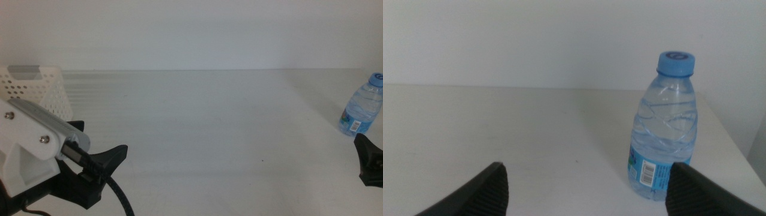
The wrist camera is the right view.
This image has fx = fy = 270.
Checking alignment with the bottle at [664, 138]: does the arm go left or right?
Right.
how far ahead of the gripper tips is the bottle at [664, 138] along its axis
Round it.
0.14 m.
